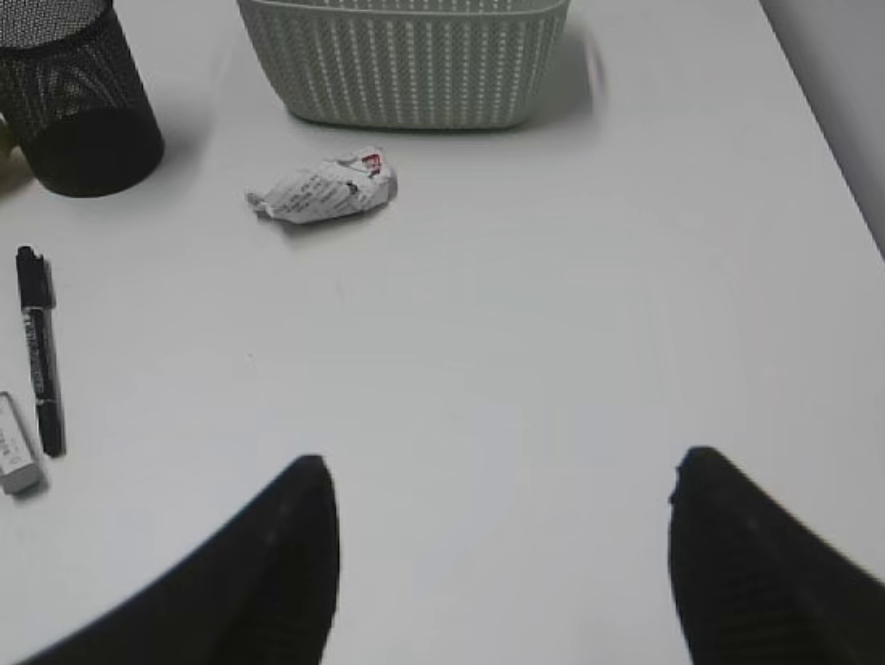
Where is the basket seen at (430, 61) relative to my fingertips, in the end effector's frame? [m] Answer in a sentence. Using the gripper's own axes, the move from the fingertips to the basket seen at (430, 61) is 0.039 metres left, 0.035 metres up and 0.396 metres forward.
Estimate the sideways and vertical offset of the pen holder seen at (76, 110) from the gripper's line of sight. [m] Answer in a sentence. Lining the jaws up with the pen holder seen at (76, 110) requires a translation of 0.228 metres left and 0.014 metres up.
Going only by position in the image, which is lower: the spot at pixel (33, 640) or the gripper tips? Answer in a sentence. In the image, the spot at pixel (33, 640) appears lower than the gripper tips.
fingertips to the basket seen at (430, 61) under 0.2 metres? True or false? False
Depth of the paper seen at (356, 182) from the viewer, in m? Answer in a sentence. The distance between the camera and the paper seen at (356, 182) comes out to 0.457 metres.
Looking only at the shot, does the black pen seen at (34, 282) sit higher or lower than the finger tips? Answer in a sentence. The black pen seen at (34, 282) is higher in the shot.
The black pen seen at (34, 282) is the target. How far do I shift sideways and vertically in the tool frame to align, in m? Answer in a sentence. Aligning the claw with the black pen seen at (34, 282) in the gripper frame takes 0.243 metres left and 0.066 metres down.
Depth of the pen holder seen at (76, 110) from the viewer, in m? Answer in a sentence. The camera is separated from the pen holder seen at (76, 110) by 0.431 metres.
